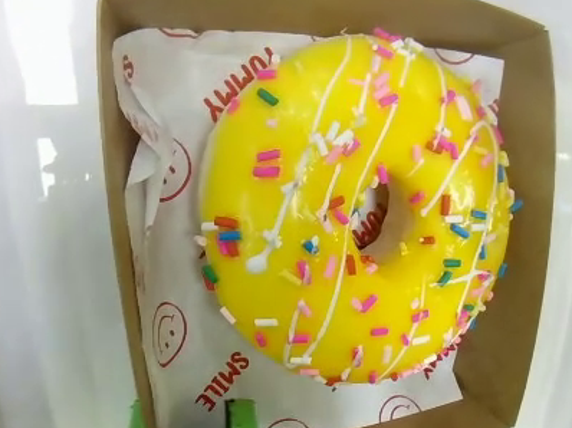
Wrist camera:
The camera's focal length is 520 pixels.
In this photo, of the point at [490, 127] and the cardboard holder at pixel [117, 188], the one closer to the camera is the cardboard holder at pixel [117, 188].
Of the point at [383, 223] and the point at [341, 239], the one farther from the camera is the point at [383, 223].
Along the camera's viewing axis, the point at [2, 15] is 107 mm out.
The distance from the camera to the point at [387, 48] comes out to 124 mm.
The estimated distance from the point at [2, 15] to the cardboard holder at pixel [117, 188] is 54 mm.
